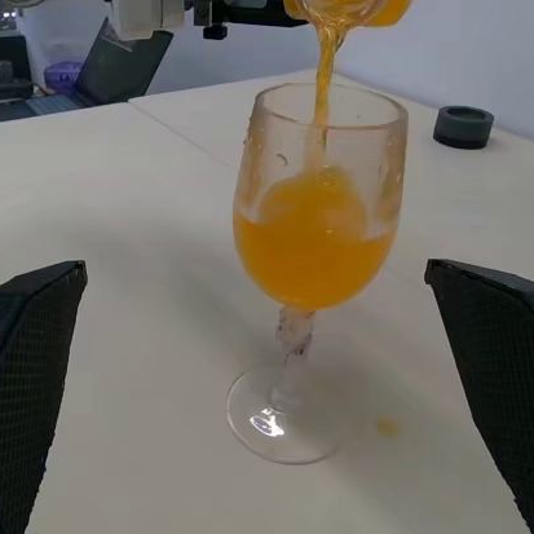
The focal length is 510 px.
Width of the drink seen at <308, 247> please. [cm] 6 centimeters.
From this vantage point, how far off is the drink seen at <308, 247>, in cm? 20 centimeters.
